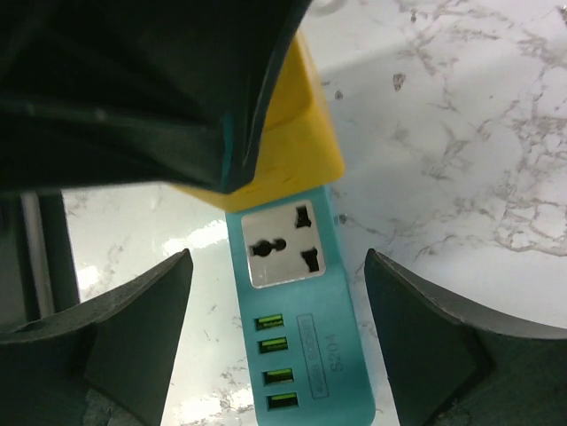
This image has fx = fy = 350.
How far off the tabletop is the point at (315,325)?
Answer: 39 mm
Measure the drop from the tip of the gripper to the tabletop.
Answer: 40 mm
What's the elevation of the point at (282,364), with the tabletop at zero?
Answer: 40 mm
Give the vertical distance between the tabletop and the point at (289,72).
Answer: 96 mm
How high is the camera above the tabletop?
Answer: 188 mm
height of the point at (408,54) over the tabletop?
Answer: 0 mm
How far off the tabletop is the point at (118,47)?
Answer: 144 mm
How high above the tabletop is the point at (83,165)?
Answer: 127 mm
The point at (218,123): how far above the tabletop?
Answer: 118 mm
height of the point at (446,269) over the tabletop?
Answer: 0 mm
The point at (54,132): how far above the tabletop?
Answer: 134 mm
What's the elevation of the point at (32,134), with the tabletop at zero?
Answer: 137 mm
